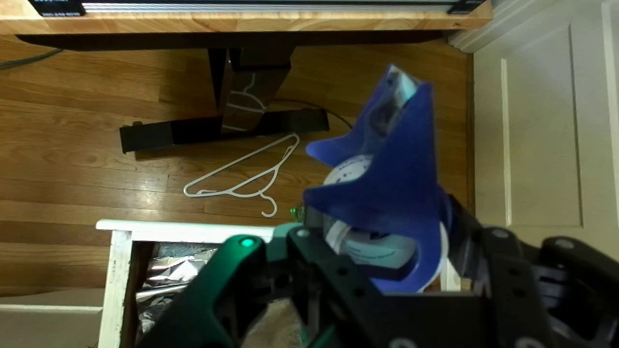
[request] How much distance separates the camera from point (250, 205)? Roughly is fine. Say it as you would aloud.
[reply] One hundred seventeen centimetres.
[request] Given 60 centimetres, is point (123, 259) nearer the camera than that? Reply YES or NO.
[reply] YES.
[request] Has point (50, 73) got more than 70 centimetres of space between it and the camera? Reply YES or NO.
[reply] YES.
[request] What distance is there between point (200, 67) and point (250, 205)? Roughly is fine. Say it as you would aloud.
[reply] Fifty-one centimetres.
